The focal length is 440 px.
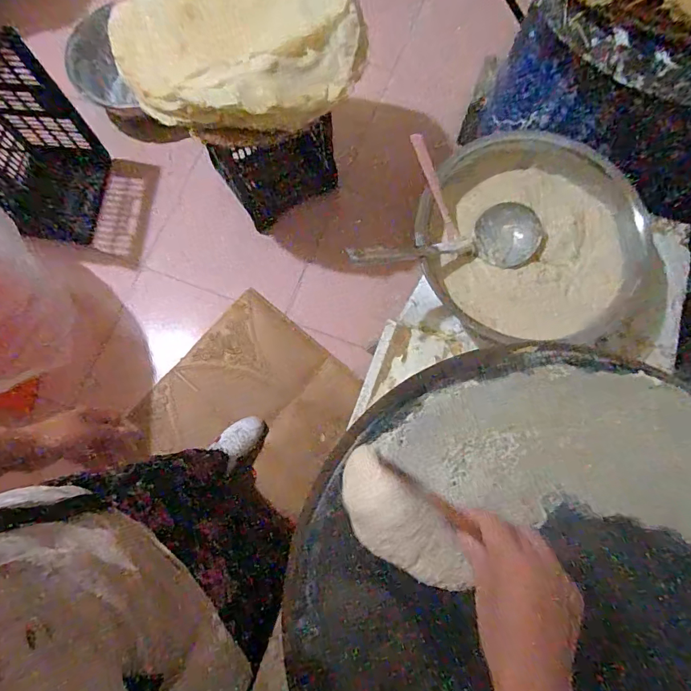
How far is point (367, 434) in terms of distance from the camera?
0.454m

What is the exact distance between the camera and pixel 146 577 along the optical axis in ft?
1.528

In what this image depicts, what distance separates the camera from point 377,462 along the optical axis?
42.5cm

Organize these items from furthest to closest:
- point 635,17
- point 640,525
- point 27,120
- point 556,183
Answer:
point 27,120
point 556,183
point 635,17
point 640,525

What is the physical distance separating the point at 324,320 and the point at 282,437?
0.367 m

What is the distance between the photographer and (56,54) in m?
1.196

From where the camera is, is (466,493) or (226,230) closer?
(466,493)

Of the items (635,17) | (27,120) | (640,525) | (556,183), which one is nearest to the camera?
(640,525)

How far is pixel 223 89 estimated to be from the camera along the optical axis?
3.047ft

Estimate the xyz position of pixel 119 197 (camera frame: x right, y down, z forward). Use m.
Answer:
(-0.684, -0.443, 1.378)

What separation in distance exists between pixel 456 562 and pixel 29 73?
4.800ft

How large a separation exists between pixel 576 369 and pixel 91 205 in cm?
141.8

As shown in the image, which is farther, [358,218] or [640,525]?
[358,218]

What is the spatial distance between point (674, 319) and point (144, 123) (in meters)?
1.404

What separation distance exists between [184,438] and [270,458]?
0.241 metres

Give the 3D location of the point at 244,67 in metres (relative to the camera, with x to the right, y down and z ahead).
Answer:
(-0.204, -0.555, 0.940)

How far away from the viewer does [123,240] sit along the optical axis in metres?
1.386

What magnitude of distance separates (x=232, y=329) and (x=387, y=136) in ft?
2.291

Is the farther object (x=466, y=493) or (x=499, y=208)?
(x=499, y=208)

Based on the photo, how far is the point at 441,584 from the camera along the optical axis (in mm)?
392

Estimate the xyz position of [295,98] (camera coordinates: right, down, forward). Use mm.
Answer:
(-104, -508, 965)

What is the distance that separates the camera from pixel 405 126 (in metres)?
1.249

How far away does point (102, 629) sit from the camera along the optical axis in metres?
0.376
